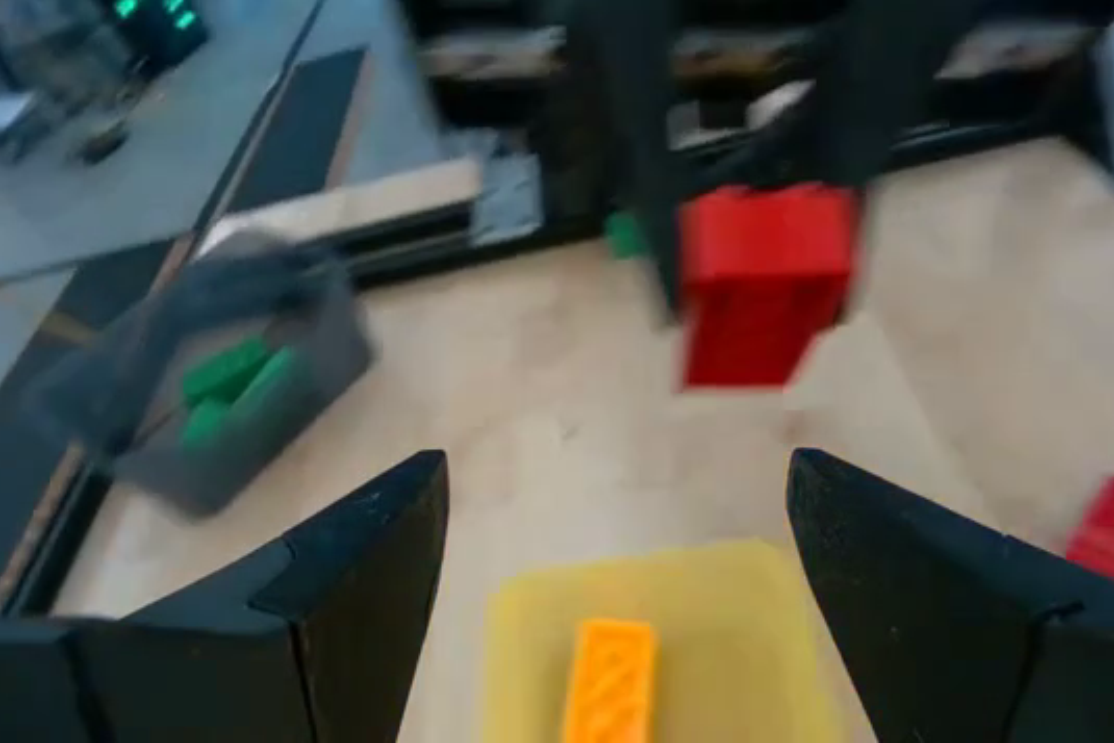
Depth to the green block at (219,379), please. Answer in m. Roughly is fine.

Roughly 0.48 m

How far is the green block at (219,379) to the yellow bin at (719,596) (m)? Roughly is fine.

Roughly 0.37 m

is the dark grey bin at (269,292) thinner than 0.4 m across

Yes

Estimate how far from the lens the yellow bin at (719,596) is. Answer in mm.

Roughly 291 mm

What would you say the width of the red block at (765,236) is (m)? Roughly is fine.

Roughly 0.03 m

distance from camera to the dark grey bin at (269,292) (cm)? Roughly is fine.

Roughly 55 cm

